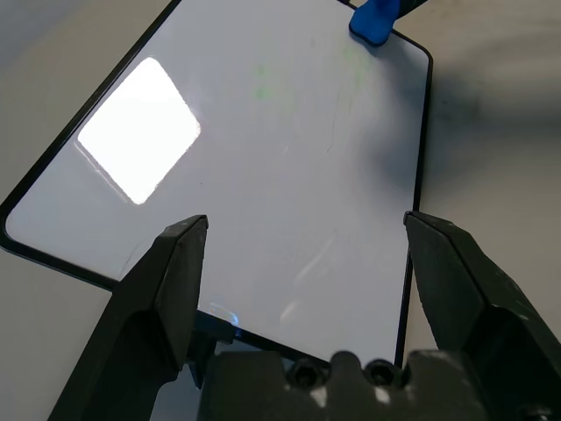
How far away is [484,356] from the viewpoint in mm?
77

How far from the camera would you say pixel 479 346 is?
0.077 meters

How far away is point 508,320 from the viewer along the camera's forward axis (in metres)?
0.071

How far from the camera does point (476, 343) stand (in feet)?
0.255

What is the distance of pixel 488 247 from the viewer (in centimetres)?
20.6
